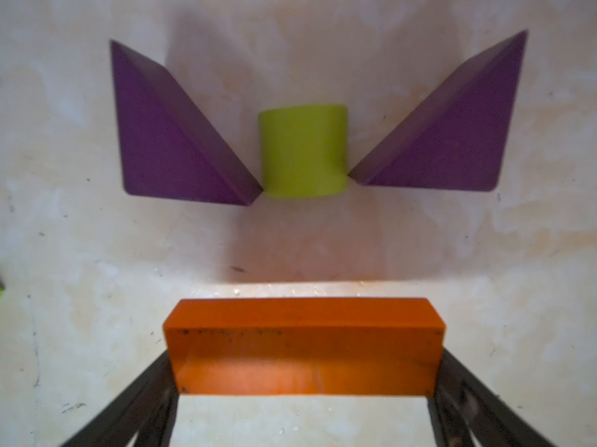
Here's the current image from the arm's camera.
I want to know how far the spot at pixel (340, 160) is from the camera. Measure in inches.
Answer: 3.8 inches
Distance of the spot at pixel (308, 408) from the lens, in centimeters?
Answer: 14.0 centimeters
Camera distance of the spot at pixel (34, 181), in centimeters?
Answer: 10.9 centimeters
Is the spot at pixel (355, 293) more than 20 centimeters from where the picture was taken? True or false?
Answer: false
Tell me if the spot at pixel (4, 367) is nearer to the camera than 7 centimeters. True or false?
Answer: false
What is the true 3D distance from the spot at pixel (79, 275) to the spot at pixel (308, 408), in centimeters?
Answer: 13.5 centimeters
